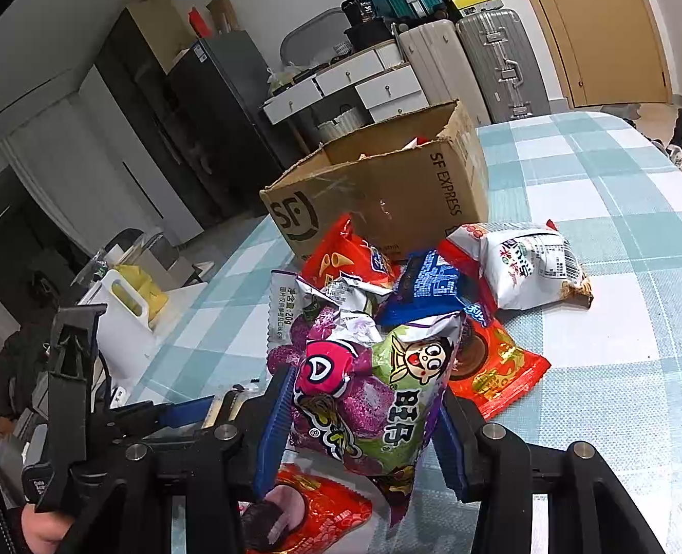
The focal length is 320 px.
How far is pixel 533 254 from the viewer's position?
152 mm

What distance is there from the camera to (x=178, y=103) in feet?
6.245

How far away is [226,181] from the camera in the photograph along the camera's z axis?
234.2cm

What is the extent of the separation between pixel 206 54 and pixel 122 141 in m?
1.412

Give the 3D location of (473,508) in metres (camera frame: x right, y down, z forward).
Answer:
(0.061, 0.107, 0.107)

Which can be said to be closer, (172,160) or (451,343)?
(451,343)

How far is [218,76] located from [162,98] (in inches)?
26.80

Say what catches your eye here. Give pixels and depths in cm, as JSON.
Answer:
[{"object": "open brown SF cardboard box", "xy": [385, 196], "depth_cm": 23.7}, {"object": "red packet", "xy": [304, 525], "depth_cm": 11.9}]

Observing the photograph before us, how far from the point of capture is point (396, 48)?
135.3cm

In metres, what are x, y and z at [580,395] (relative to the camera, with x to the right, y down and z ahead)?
(0.123, 0.059, 0.119)

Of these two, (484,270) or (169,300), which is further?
(169,300)

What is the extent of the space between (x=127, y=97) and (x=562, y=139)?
3.043 meters

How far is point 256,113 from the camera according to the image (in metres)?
1.843

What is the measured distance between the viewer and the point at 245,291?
40.4 cm

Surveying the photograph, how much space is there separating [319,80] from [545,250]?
5.974 ft

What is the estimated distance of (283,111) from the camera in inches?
68.61

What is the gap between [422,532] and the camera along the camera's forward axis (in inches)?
4.27

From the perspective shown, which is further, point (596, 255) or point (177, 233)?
point (177, 233)
